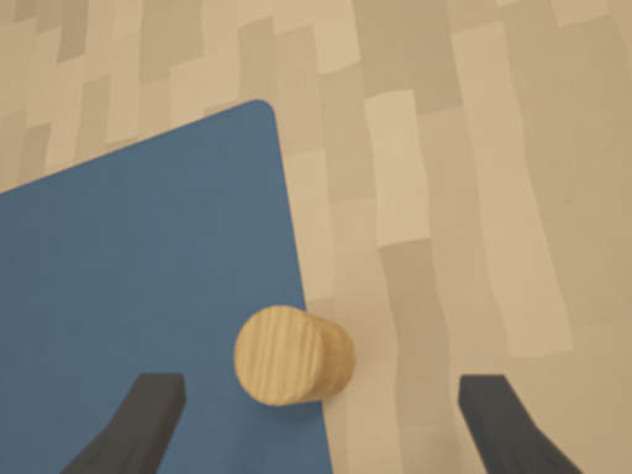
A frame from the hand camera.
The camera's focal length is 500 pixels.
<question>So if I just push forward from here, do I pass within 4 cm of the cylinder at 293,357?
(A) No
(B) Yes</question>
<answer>B</answer>
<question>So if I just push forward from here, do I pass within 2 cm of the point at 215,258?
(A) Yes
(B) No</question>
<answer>B</answer>
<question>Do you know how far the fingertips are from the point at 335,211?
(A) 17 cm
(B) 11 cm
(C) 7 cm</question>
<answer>B</answer>
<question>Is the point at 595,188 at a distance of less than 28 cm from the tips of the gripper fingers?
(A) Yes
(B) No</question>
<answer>A</answer>
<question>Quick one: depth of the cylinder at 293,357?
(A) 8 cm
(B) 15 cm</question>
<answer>B</answer>
